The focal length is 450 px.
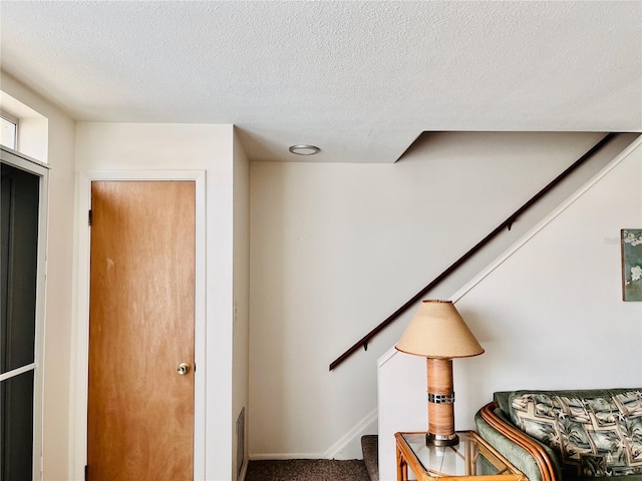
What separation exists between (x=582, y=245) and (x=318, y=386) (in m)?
2.13

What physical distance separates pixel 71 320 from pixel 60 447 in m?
0.68

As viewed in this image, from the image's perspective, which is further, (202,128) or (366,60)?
(202,128)

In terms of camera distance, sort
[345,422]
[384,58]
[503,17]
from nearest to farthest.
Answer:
[503,17] < [384,58] < [345,422]

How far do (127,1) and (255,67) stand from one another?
58cm

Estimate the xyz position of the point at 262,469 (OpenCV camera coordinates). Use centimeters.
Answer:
(-43, 169, 333)

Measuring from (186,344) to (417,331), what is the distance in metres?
1.32

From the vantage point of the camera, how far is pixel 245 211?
10.9ft

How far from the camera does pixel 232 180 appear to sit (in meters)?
2.67

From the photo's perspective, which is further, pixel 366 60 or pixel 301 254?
pixel 301 254

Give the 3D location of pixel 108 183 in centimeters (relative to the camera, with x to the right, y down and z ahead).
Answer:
(-123, -33, 263)

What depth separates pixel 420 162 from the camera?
3650 millimetres

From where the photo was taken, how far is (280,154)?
339cm

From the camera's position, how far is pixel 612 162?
9.55ft

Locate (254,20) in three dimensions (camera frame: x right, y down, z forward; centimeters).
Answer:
(-23, -75, 154)

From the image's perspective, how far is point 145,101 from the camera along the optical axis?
2.32 m

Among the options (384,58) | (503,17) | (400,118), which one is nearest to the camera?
(503,17)

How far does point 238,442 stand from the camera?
2928 mm

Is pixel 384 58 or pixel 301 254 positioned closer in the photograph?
pixel 384 58

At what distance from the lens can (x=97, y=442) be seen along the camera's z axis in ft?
8.43

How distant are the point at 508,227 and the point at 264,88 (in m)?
2.42

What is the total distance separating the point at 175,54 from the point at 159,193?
102 cm

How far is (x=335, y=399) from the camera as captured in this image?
3.56m
